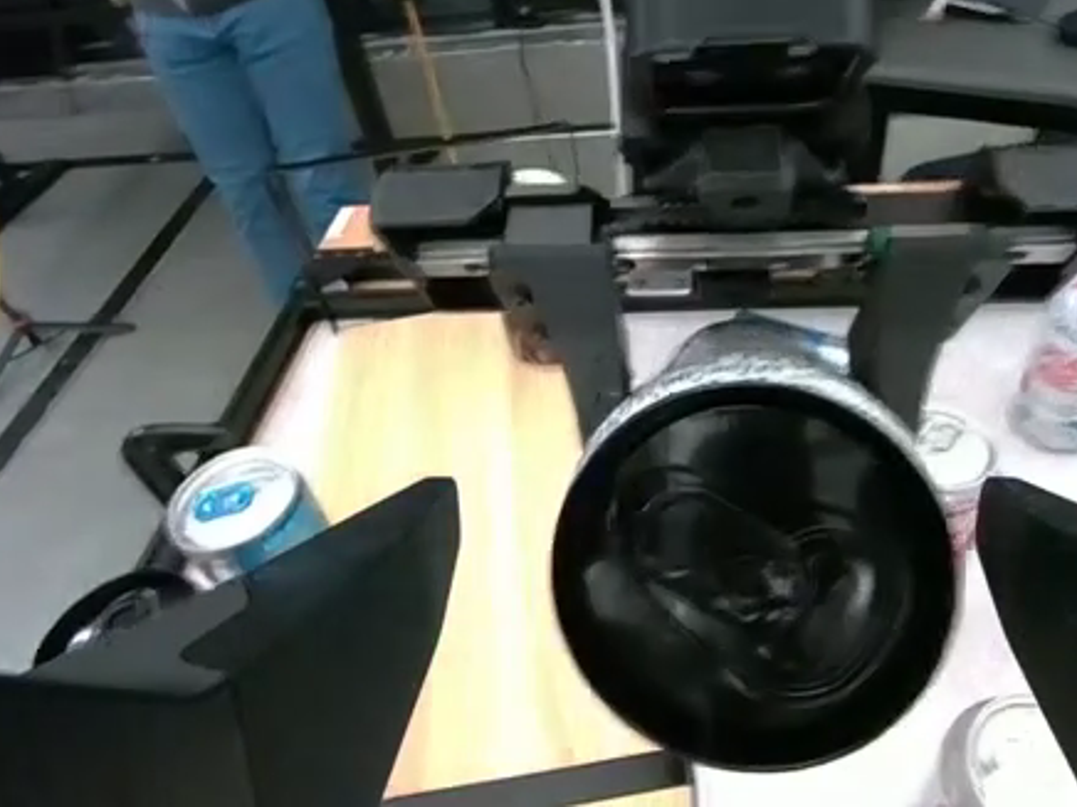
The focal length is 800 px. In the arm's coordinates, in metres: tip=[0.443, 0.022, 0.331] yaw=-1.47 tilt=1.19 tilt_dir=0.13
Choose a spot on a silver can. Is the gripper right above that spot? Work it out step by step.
Silver can: at (243, 507)
Going straight down, the gripper lands at: (710, 511)
Error right in the image ≈ -0.179 m
Error up in the image ≈ 0.131 m
Image right, in the arm's axes = (cos(yaw), sin(yaw)) = (cos(-1.47), sin(-1.47)) = (0.101, -0.995)
Image up, in the arm's axes = (-sin(yaw), cos(yaw)) = (0.995, 0.101)
Move = error right * image right + error up * image up = -0.179 * (0.101, -0.995) + 0.131 * (0.995, 0.101) = (0.112, 0.191) m
Target = tip + move = (0.443, 0.022) + (0.112, 0.191) = (0.555, 0.213) m
Distance to move = sqrt(0.112^2 + 0.191^2) = 0.221 m
Lined up (within 0.02 m)? 0.221 >= 0.02, so no
